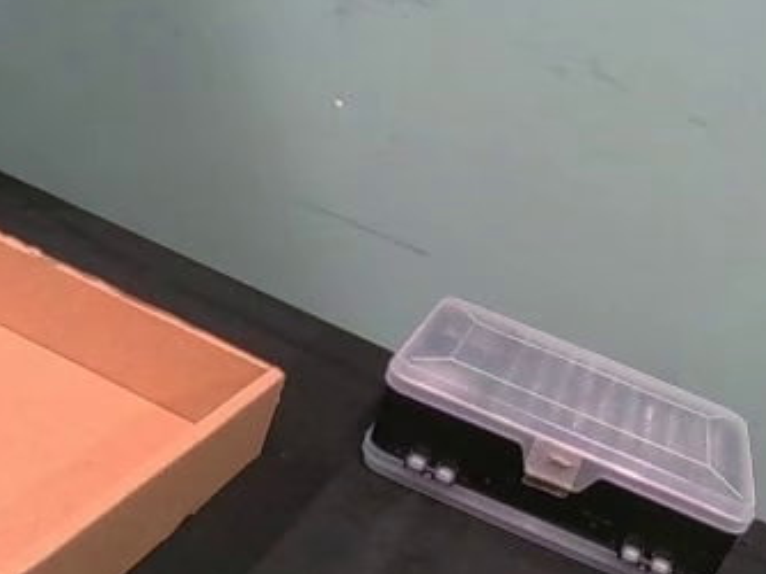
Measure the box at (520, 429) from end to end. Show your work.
Physical size ≈ 15.1 cm
Opposite edges: (386, 373), (749, 526)
Size in pixels = √((749 - 386)² + (526 - 373)²) = 394 px
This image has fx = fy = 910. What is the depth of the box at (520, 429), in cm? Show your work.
Depth = focal length × physical size / size in pixels = 910 × 15.1 / 394 = 34.9 cm
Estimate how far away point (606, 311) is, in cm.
69.7
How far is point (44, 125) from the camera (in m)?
0.819
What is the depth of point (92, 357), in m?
0.370
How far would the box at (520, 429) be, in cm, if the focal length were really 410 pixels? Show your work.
Depth = focal length × physical size / size in pixels = 410 × 15.1 / 394 = 15.7 cm
